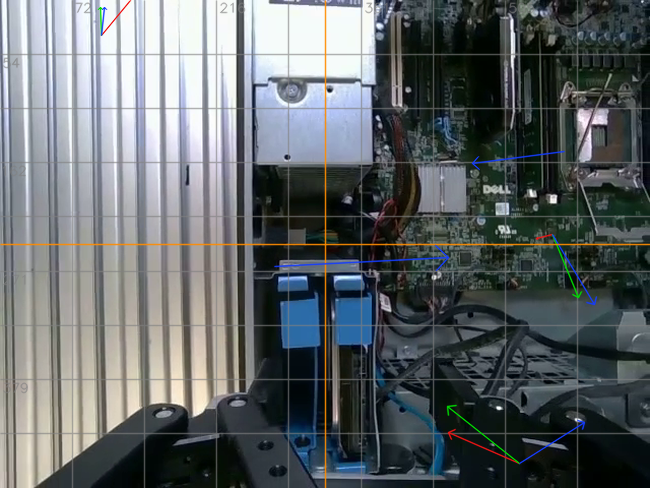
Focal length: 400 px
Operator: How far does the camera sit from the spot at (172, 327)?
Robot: 36.6 centimetres.
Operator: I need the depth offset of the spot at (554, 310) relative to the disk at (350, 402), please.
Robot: 15.9 centimetres.
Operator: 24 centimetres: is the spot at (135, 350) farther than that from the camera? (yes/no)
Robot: Yes.
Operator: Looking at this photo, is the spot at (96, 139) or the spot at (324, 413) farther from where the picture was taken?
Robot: The spot at (96, 139).
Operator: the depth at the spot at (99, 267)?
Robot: 36.1 centimetres.
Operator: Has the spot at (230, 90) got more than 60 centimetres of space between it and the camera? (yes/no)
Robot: No.
